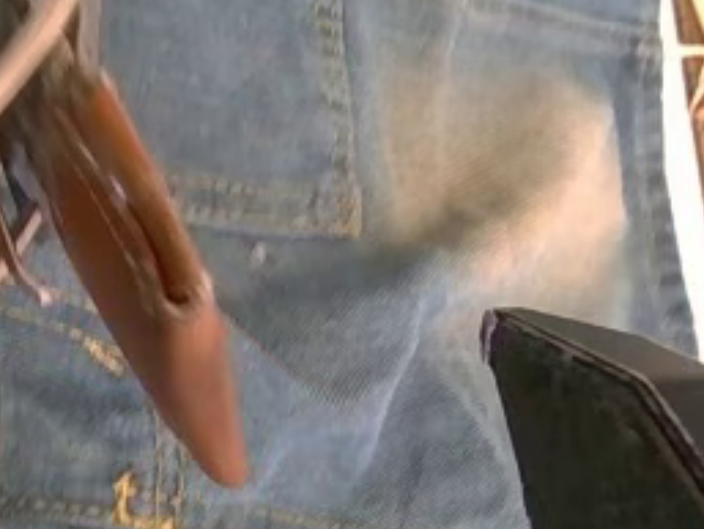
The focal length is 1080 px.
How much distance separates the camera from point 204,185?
0.768 feet

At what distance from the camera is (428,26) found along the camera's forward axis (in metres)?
0.340

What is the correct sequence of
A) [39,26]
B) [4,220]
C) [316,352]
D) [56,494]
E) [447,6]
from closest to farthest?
1. [39,26]
2. [4,220]
3. [56,494]
4. [316,352]
5. [447,6]

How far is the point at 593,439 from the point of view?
0.086 meters

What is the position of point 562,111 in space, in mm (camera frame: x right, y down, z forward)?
(74, -56, 410)

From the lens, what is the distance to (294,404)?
0.233 m

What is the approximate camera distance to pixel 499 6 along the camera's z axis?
38.3cm

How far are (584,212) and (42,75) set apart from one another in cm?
31.9

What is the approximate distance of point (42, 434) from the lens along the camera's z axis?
0.183 m

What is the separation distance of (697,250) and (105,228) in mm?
475

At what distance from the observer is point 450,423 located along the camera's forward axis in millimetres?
278

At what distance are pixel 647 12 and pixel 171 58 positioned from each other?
0.305 meters

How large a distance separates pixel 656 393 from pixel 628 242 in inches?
14.55

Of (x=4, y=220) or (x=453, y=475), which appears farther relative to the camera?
(x=453, y=475)

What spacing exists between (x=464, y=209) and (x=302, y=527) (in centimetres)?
12.5

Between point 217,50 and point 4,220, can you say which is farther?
point 217,50

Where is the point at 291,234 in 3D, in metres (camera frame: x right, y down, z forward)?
(-0.014, -0.007, 0.250)

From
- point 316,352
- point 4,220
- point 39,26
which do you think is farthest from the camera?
point 316,352

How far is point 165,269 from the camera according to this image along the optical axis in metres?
0.099

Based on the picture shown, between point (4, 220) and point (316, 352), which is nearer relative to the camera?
point (4, 220)

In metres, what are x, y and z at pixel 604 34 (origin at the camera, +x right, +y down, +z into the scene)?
(0.097, -0.091, 0.454)

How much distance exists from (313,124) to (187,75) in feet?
0.145

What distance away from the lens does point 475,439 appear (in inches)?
11.15
